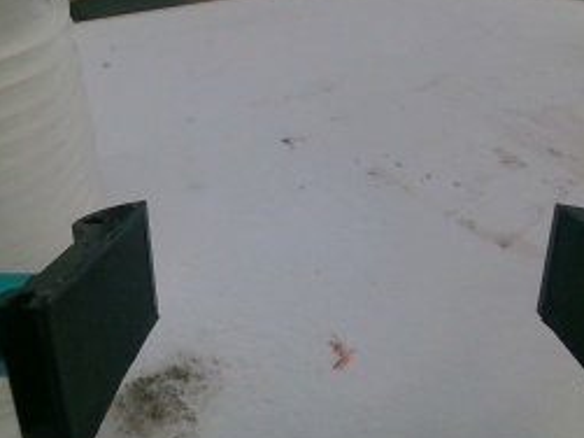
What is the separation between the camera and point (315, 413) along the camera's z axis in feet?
0.455

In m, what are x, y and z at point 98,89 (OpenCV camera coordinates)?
(-0.116, -0.078, 0.307)

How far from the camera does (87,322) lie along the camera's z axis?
0.244 ft

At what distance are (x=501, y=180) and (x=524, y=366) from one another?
0.115 m

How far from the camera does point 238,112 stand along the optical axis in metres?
0.290

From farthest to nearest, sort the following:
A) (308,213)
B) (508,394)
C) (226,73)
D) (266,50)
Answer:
(266,50)
(226,73)
(308,213)
(508,394)

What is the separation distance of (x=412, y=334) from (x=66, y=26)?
0.429 ft

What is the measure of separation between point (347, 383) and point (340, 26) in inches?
14.27

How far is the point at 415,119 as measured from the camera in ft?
0.967

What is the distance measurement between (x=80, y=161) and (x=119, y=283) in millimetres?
53

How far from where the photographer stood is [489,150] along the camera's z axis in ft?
0.885

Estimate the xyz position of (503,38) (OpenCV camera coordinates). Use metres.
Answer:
(0.187, -0.159, 0.441)

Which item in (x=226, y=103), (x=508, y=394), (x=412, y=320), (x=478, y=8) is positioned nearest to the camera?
(x=508, y=394)

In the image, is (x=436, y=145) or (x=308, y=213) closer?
(x=308, y=213)

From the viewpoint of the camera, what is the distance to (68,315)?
0.070 m

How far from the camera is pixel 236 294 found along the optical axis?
0.572 ft

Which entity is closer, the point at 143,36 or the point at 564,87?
the point at 564,87

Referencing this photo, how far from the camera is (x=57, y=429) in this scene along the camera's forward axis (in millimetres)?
68

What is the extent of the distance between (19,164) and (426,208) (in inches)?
6.45

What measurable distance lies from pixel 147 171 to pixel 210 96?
3.58 inches

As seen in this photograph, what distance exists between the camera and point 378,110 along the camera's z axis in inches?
11.96

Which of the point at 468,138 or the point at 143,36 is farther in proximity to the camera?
the point at 143,36

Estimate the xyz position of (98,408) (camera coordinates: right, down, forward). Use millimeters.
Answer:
(-30, 29, 77)
